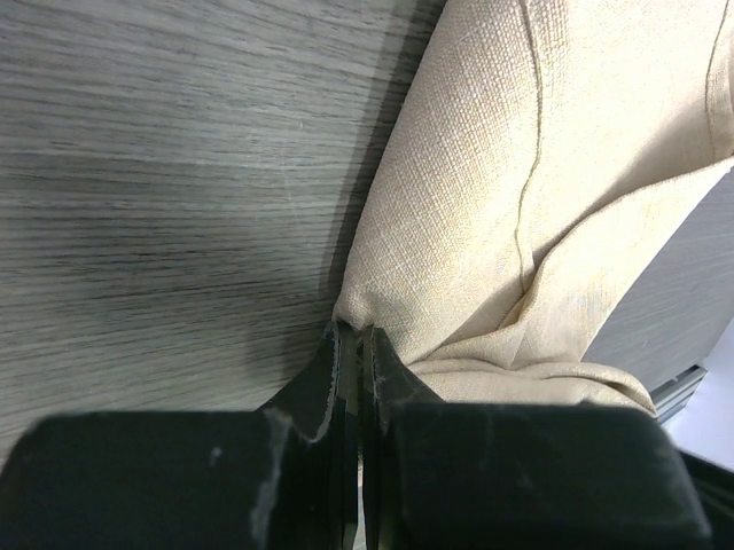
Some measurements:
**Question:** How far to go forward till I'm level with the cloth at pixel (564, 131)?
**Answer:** Approximately 0.072 m

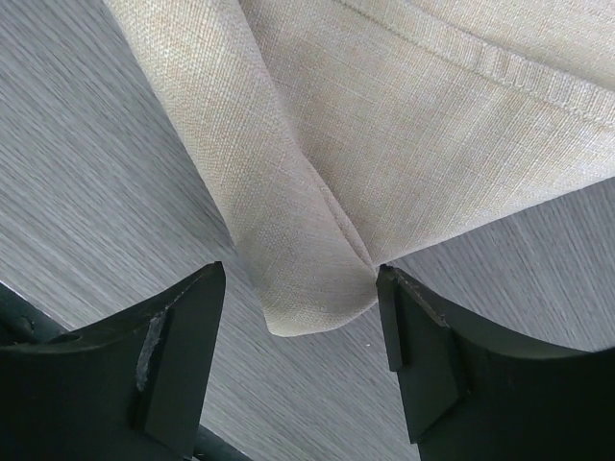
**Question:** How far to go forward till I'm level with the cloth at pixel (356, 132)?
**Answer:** Approximately 0.039 m

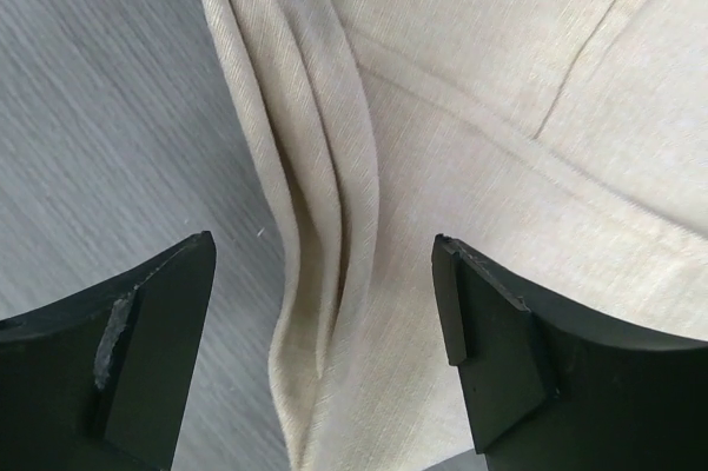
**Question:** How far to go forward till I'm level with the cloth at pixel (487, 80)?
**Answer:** Approximately 0.069 m

